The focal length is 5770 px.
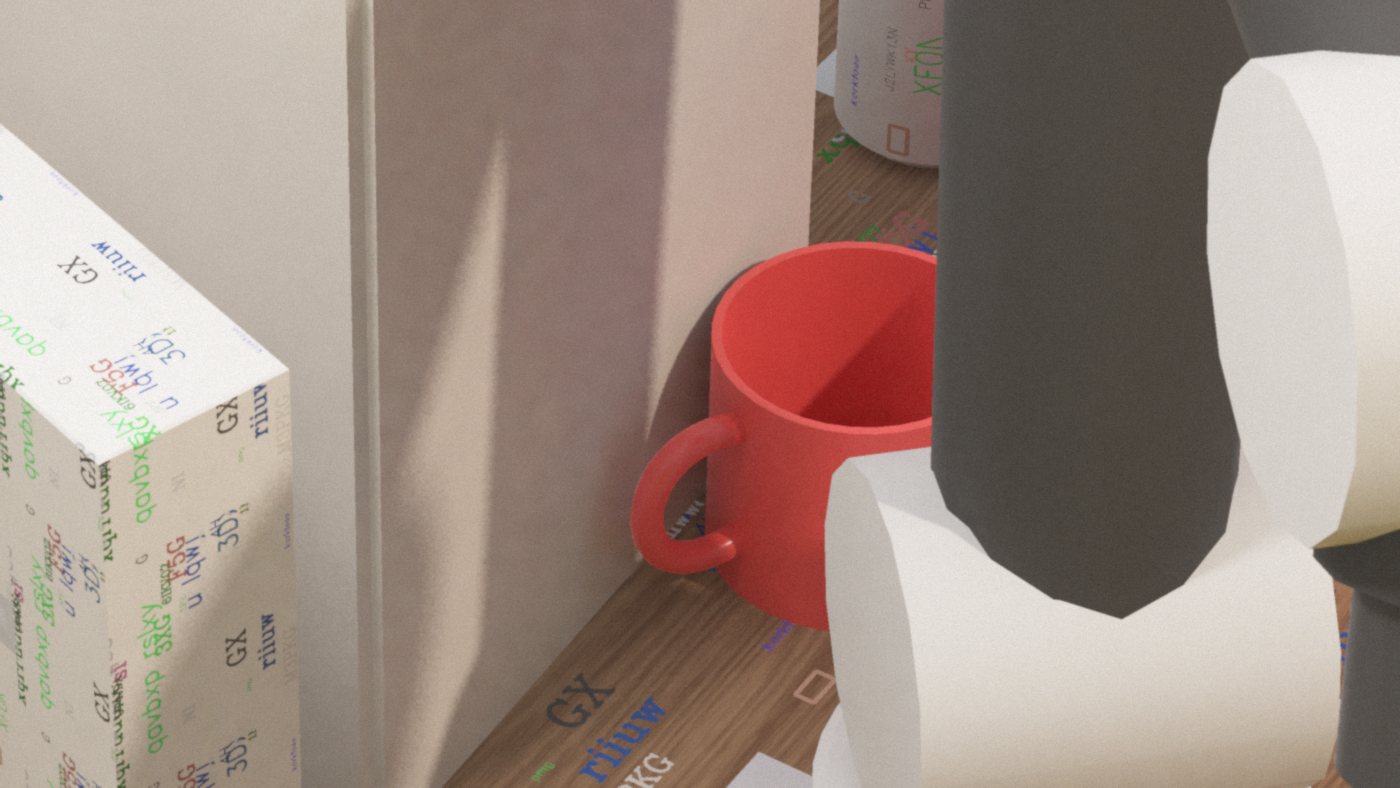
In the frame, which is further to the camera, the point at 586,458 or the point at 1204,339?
the point at 586,458

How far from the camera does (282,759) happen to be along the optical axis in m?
1.469

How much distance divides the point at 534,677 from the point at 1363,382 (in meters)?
0.532

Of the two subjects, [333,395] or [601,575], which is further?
[601,575]

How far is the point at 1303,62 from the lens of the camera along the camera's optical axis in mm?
1265

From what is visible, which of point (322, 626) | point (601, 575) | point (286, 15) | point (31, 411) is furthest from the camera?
point (601, 575)

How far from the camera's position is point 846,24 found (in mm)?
1887

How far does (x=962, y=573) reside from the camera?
1546 millimetres

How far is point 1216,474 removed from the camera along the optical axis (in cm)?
154.3

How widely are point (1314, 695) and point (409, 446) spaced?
10.07 inches

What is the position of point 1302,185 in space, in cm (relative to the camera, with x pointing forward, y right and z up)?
(124.6, 13.0, 4.5)

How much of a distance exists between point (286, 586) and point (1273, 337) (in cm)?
28.1

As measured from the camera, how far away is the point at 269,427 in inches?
54.92

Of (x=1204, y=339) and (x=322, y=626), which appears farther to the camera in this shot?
(x=322, y=626)

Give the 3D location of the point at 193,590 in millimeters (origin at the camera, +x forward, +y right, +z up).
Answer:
(1409, -124, -48)

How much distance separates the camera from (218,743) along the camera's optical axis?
144.8 cm

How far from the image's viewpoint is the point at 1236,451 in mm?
1558

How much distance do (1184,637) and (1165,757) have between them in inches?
1.39

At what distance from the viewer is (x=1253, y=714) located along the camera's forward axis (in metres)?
1.563

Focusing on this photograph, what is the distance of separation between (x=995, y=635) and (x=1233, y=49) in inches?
7.12

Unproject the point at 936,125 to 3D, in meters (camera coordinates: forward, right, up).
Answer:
(1.888, 0.077, 0.088)

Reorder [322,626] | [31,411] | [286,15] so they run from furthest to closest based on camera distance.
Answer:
[322,626] > [286,15] > [31,411]

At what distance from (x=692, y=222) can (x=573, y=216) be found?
0.279ft
